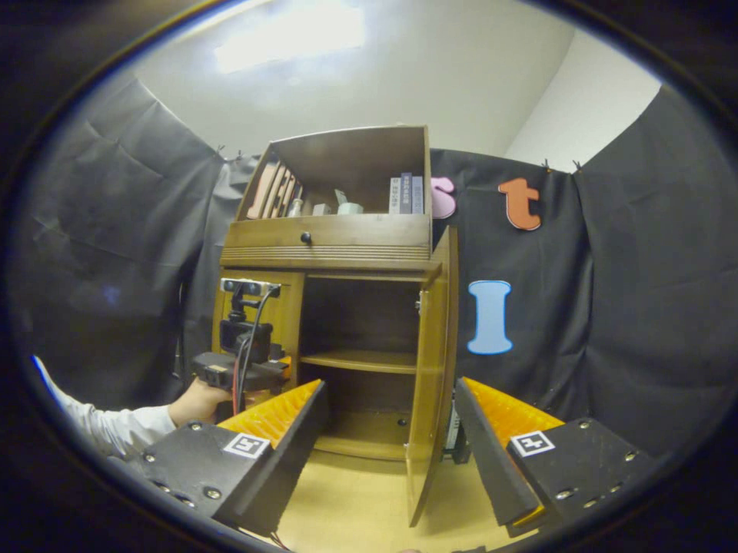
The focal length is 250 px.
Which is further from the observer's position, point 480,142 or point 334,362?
point 480,142

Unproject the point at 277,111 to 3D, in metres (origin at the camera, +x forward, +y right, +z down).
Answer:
(1.486, -0.785, -1.523)

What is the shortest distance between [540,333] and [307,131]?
229.7cm

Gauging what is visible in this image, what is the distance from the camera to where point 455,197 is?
0.929m

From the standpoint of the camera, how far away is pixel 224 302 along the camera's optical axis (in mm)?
550

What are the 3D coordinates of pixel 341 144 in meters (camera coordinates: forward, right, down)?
(0.748, -0.106, -0.527)

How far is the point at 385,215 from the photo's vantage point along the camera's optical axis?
53.5 cm

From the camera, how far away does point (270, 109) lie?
1447 mm

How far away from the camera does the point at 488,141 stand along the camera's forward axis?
1749 millimetres

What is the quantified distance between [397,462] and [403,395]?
355 mm

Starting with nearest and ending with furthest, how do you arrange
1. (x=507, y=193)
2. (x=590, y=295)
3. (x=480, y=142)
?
(x=590, y=295), (x=507, y=193), (x=480, y=142)

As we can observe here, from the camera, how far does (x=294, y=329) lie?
1.682 ft

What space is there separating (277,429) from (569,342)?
1001 mm

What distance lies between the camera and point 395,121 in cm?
167.6

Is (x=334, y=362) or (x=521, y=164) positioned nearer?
(x=334, y=362)

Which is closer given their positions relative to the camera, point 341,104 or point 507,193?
point 507,193

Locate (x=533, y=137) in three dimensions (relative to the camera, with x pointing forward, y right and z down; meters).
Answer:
(1.257, 1.196, -1.207)

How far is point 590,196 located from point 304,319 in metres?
1.223

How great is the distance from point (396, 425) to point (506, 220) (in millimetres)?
975

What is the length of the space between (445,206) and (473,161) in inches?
12.25

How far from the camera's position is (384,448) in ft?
1.718

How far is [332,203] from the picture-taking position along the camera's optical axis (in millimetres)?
953

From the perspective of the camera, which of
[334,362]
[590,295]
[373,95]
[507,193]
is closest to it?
[334,362]
